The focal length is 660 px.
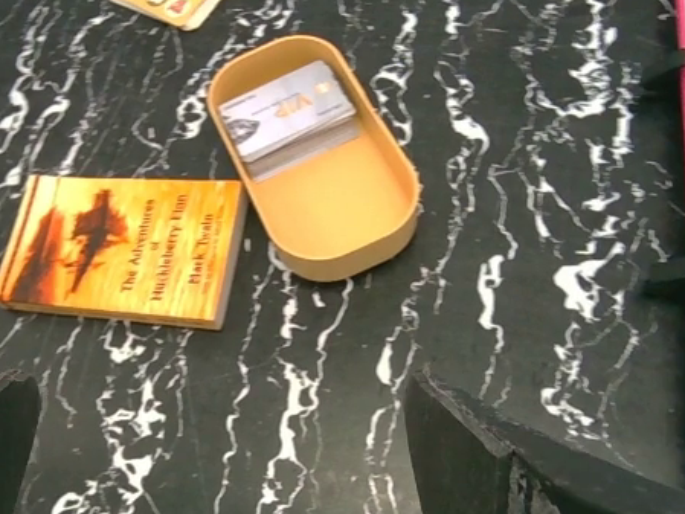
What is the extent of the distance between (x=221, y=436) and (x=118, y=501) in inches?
3.10

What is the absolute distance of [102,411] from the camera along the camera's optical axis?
42.8 centimetres

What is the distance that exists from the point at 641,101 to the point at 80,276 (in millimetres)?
413

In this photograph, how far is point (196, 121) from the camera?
535mm

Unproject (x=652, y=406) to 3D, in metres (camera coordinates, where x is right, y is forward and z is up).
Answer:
(0.176, 0.401, -0.087)

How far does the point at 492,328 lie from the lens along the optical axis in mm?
431

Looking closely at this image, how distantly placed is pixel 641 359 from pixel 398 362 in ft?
0.463

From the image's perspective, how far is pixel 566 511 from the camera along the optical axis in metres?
0.079

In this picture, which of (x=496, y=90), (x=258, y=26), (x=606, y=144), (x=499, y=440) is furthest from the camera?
(x=258, y=26)

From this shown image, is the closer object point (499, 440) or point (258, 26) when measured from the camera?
point (499, 440)

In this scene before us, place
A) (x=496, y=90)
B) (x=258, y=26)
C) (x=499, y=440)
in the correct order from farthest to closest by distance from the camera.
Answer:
1. (x=258, y=26)
2. (x=496, y=90)
3. (x=499, y=440)

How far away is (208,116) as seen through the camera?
1.759 feet

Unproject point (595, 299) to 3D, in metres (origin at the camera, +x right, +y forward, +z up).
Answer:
(0.155, 0.434, -0.028)

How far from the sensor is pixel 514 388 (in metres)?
0.413

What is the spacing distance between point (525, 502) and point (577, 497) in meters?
0.013

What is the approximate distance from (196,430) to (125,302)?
0.102 m

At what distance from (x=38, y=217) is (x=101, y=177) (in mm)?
62

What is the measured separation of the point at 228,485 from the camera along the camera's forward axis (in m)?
0.398

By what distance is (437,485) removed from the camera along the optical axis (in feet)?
0.414

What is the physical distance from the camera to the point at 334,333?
0.439m

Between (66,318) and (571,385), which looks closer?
(571,385)

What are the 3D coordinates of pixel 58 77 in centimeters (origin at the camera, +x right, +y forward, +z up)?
(-25.5, 57.6, 16.2)

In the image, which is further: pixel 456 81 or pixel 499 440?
pixel 456 81
